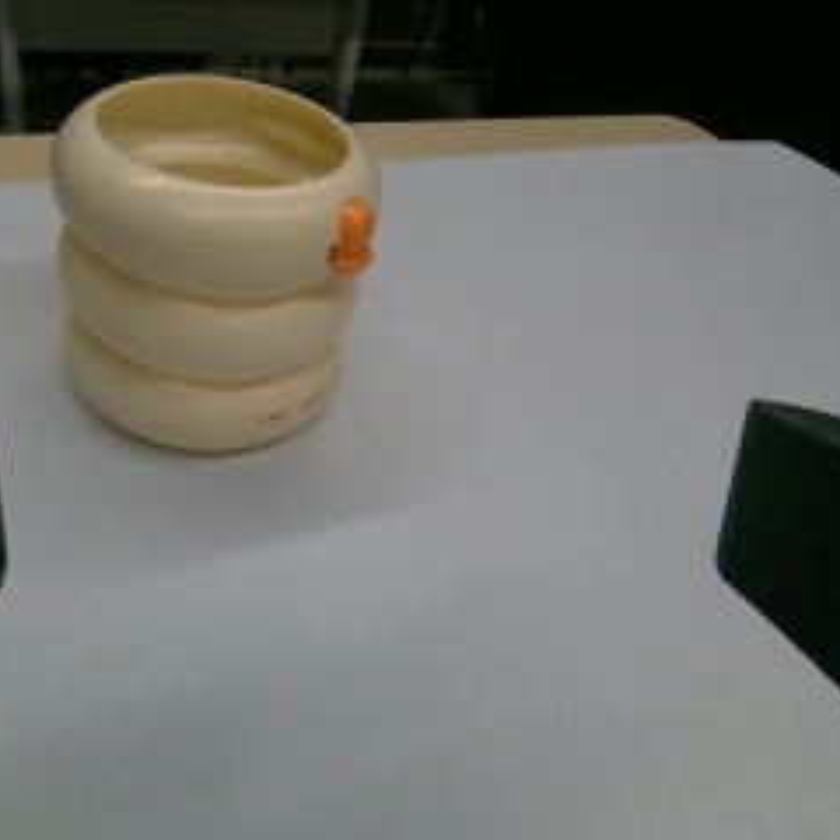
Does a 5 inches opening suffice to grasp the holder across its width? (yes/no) yes
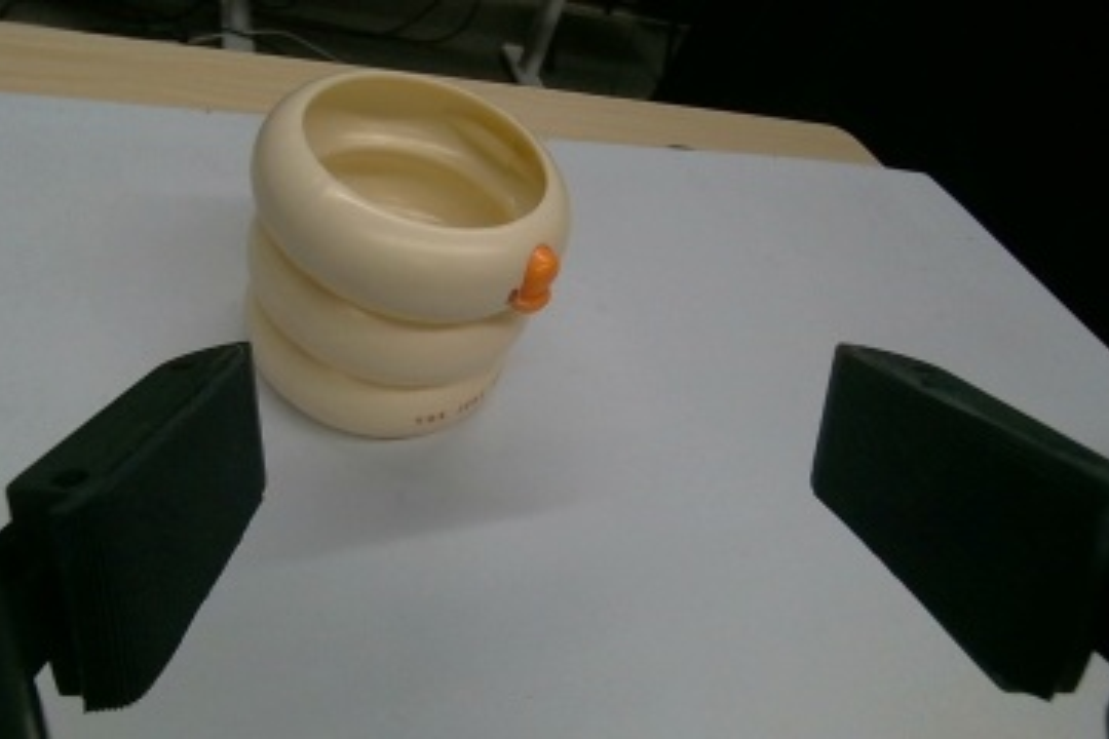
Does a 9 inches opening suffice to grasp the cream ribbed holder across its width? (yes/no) yes
